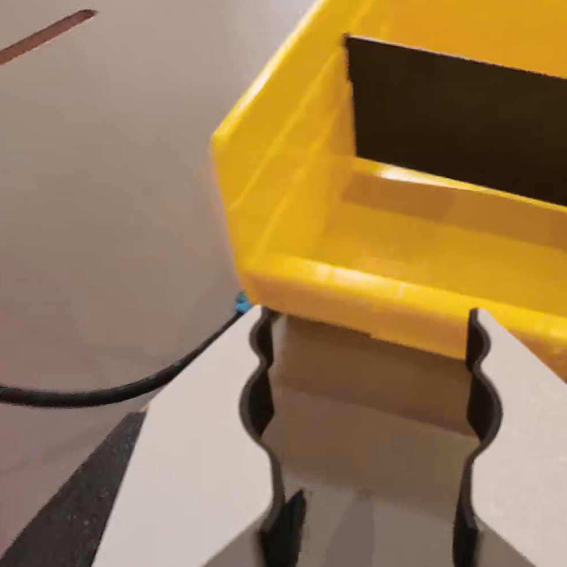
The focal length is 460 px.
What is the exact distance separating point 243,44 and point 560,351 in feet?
1.325

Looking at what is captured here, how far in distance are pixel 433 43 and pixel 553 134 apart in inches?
6.53

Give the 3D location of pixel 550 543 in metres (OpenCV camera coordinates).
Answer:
(0.039, 0.038, 0.056)

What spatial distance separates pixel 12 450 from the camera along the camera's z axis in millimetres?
226

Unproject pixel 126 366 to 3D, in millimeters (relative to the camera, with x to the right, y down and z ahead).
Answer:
(-75, 45, 249)

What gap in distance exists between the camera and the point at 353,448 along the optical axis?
200mm

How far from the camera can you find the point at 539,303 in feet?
0.771

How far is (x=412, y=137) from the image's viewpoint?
11.68 inches

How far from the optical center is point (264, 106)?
8.22 inches

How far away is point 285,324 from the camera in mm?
252

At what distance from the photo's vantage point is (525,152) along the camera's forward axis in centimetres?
26.8

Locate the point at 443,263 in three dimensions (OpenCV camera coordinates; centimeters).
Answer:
(9.7, -1.1, 26.3)

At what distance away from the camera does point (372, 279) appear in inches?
7.81

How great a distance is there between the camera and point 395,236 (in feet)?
0.927
